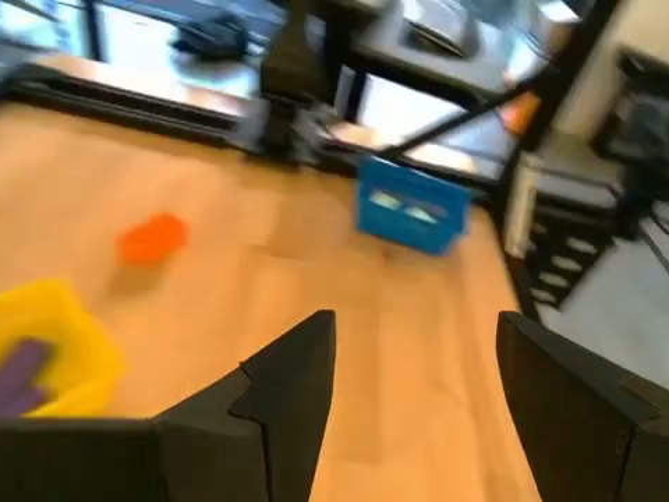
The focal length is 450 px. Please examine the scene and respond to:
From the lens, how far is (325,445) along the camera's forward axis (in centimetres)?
39.5

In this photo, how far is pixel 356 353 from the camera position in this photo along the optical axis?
0.47 meters

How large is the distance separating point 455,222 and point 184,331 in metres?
0.36

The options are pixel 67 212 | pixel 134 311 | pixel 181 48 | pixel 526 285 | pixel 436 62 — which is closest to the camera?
pixel 134 311

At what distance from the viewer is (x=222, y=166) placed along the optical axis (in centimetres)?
65.3

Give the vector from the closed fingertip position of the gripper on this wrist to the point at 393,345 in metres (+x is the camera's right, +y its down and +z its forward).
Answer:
(0.045, 0.083, 0.380)

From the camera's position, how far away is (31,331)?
1.282 feet

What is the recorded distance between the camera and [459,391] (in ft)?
1.52

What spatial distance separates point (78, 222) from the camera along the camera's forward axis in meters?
0.52

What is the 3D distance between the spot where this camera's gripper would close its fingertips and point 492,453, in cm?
38.1

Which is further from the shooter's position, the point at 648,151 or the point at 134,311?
the point at 648,151

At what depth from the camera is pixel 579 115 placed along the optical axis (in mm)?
3201

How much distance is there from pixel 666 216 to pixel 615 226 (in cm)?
13.1

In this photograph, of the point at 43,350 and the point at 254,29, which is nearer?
the point at 43,350

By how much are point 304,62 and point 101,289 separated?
374 mm

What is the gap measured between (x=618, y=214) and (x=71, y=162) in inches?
32.37

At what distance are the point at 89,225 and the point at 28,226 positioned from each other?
0.182ft

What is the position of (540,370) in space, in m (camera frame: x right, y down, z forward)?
(0.037, 0.022, 0.078)

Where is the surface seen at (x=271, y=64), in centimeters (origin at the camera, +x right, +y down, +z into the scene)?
(-8.1, -24.3, 60.1)

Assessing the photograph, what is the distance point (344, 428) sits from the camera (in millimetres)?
409

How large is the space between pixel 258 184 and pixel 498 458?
1.487 feet

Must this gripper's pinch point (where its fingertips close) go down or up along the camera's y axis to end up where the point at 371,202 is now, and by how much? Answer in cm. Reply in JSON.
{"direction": "up", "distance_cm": 8.1}

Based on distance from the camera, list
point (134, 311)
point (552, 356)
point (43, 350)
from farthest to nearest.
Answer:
point (134, 311) > point (43, 350) > point (552, 356)

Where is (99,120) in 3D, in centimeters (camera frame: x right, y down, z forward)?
(-33.0, -18.4, 66.7)

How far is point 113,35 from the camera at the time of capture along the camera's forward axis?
2.74 meters

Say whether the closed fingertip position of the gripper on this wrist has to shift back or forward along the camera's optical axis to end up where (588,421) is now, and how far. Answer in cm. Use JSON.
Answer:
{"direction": "back", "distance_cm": 4.5}

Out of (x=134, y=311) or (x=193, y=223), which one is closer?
(x=134, y=311)
